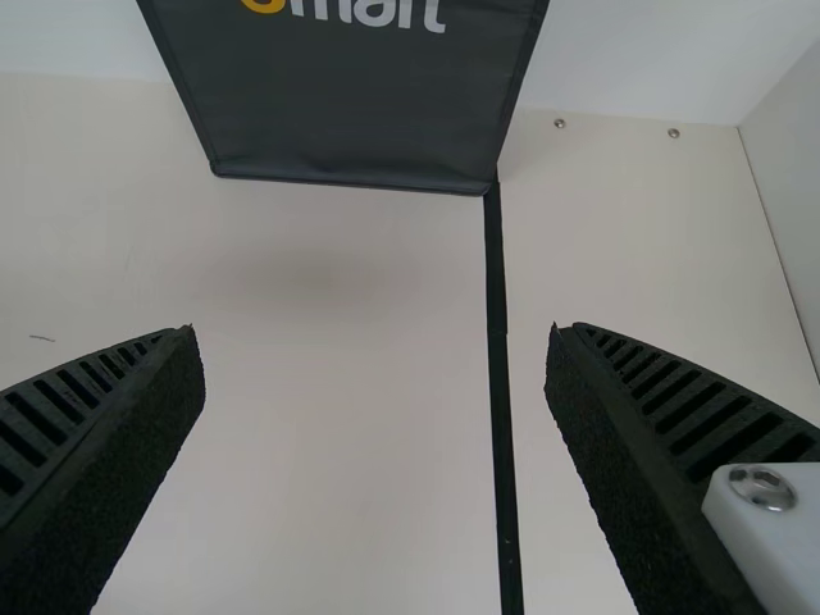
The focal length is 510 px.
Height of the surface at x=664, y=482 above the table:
0.358 meters
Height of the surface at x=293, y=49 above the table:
0.152 meters
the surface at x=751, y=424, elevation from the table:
0.357 meters
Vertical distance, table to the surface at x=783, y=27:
0.124 meters
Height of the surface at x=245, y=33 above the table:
0.164 meters
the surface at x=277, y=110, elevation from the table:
0.088 meters
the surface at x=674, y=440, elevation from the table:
0.354 meters
